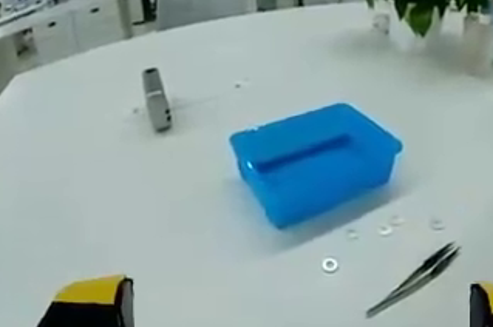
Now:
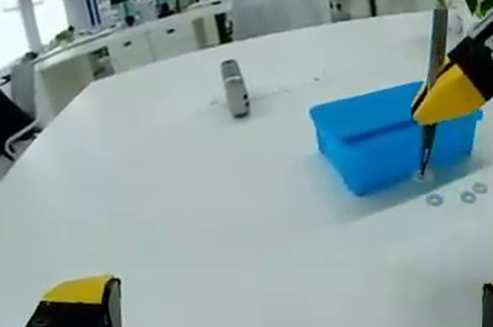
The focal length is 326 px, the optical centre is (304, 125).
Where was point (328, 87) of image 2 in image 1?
[249, 96]
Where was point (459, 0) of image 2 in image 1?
[388, 2]
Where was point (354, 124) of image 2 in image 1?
[272, 149]
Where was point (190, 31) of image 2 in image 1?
[115, 10]
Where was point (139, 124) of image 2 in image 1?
[64, 134]
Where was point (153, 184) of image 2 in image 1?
[83, 211]
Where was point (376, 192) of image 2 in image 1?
[296, 224]
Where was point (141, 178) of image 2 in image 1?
[70, 203]
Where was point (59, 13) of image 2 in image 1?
out of view
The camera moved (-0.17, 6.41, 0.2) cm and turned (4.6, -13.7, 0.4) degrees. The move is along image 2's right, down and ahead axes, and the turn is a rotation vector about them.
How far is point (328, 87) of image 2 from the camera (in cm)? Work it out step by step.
In image 1: (249, 96)
Lens distortion: small
With the camera's turn undone = (249, 96) rotated by (-4.6, 13.7, -0.4) degrees = (327, 123)
Shift in y = 123 - 87 = 36 px
Pixels from centre = 123 - 125 = -2 px
Depth = (focal length · move down - pixels from centre · move ahead) / shift = (326 · 6.41 - (-2) · 0.2) / 36 = (2089.66 - (-0.4)) / 36 = 2090.06 / 36 = 58.1 cm
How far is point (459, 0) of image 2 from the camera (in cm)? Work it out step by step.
In image 1: (388, 2)
Lens distortion: too large to triangulate
Estimated depth ≈ 70.9 cm
